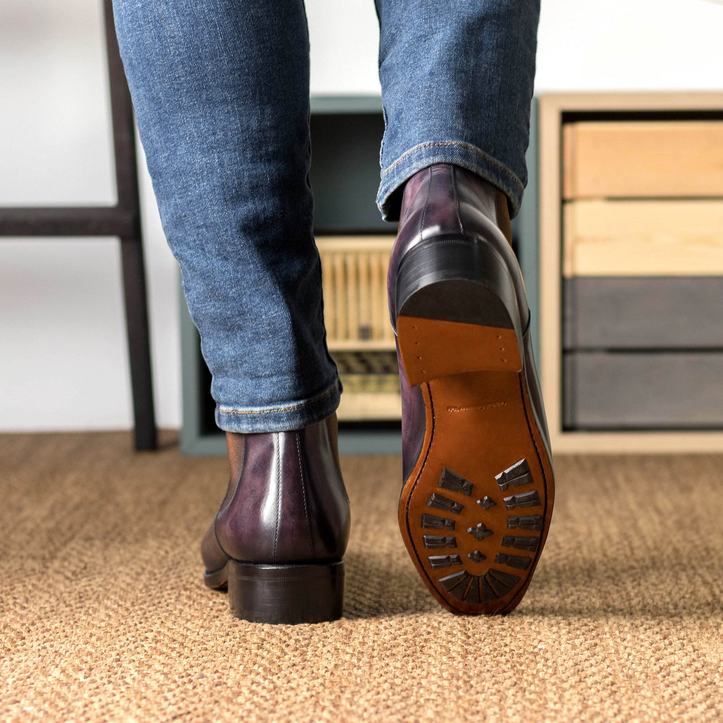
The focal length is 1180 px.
Could you estimate how far the tan leather outsole is from the camera? Measure in centimeters. Answer: 69
Could you tell me how far apart pixel (172, 145) and the pair of chelsea boots seen at (440, 435) really are? Measure in centimeters. Answer: 23
what is distance of the dark rubber heel block seen at (286, 593) to the camera
Measure in centimeters. Answer: 73
